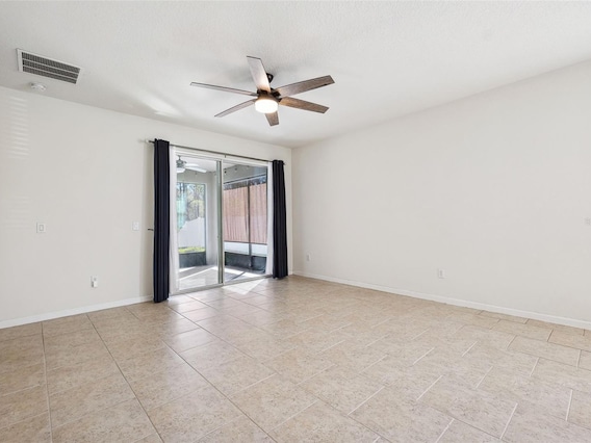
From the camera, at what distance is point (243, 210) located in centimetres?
638

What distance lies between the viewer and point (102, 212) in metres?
4.13

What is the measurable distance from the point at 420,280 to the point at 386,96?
2673mm

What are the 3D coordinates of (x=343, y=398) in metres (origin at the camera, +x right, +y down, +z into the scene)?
(0.32, 1.20, 2.03)

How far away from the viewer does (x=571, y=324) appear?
10.7 ft

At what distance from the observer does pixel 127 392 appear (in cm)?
210

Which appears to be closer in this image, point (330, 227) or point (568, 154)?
point (568, 154)

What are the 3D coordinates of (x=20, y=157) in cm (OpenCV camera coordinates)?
(-330, -77, 352)

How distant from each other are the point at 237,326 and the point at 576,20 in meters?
4.22

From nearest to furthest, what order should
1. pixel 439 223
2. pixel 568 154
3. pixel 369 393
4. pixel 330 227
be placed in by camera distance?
pixel 369 393, pixel 568 154, pixel 439 223, pixel 330 227

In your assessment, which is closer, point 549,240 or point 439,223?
point 549,240

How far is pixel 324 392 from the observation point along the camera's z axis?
6.89 feet

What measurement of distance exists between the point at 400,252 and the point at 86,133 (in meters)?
4.85

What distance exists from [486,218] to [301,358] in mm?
2949

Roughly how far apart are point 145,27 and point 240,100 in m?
1.57

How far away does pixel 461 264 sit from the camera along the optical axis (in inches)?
161

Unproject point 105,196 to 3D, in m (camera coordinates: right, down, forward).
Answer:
(-2.67, -0.36, 4.15)

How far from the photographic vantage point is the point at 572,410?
1906 mm

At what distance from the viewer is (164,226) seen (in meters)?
4.50

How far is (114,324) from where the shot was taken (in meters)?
3.47

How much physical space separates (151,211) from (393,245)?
3862 mm

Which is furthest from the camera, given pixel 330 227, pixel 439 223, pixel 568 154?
pixel 330 227

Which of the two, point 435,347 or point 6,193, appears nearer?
point 435,347
